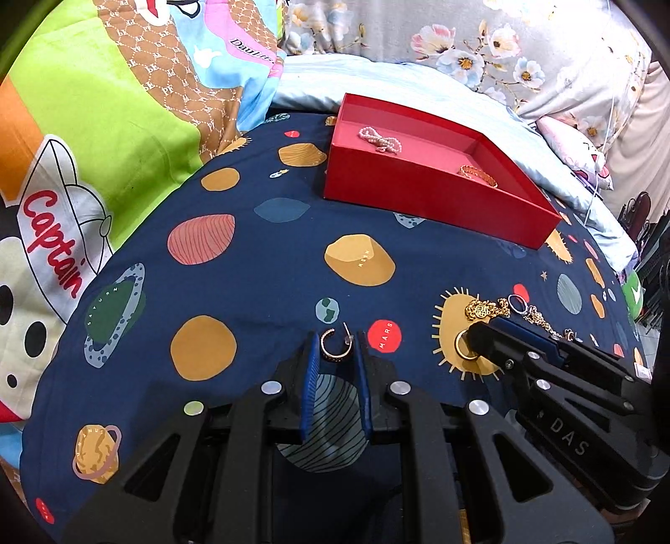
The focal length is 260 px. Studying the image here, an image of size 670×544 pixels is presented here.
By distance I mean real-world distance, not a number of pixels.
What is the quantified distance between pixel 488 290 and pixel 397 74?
0.97 meters

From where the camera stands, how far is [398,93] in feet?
1.48

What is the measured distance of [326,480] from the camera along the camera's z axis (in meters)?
0.08

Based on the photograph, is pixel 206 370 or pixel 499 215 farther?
pixel 499 215

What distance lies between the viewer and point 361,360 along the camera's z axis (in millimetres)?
97

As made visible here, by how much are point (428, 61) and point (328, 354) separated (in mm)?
1236

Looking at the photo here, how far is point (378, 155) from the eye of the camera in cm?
16.8

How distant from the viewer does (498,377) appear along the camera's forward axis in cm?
12.7

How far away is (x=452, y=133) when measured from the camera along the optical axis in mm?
345

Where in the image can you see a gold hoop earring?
(334, 346)

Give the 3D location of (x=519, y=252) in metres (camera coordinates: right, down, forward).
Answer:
(0.182, -0.020, 0.207)

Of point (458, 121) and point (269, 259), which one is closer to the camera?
point (269, 259)

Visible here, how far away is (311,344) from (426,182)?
148 mm

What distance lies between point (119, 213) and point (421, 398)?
0.739 ft

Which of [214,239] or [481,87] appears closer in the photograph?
[214,239]

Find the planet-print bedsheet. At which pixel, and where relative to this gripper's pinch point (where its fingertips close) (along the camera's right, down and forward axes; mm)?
(268,268), offset (-39, -37, 20)

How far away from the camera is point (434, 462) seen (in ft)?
0.15

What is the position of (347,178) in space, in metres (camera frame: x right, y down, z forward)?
(0.010, -0.071, 0.186)

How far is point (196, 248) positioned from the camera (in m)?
0.15
